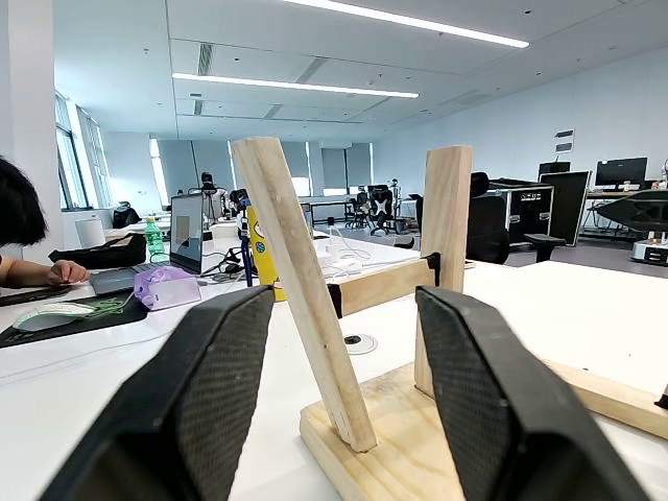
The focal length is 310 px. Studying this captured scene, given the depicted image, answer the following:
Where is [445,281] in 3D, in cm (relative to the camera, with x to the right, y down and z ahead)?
(8.8, 0.7, 26.8)

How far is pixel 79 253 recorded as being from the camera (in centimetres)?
107.7

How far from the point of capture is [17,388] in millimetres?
376

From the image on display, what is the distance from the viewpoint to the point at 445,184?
0.262m

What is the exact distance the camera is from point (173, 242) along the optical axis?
3.617 feet

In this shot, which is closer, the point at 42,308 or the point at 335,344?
the point at 335,344

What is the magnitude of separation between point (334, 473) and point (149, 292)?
23.10 inches

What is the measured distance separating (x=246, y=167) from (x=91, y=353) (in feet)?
1.499

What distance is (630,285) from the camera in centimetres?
58.1

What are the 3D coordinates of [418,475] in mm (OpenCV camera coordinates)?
(49, 128, 201)

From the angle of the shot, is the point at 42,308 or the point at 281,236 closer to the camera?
the point at 281,236

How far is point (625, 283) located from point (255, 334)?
76.0 cm

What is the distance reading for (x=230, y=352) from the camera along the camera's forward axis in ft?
0.228

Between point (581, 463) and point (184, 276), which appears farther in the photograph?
point (184, 276)

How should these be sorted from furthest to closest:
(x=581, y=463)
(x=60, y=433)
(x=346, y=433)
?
(x=60, y=433) > (x=346, y=433) > (x=581, y=463)

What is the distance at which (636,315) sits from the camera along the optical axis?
17.97 inches

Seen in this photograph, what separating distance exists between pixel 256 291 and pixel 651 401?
336 mm

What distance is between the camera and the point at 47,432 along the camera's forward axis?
29.5 centimetres

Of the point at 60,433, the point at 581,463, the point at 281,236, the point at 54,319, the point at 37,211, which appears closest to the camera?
the point at 581,463

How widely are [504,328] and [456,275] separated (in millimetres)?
209

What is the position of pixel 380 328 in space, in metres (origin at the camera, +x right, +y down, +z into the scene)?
(0.060, 0.084, 0.475)

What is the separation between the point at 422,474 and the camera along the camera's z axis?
0.202 meters

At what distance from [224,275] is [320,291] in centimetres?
77.2
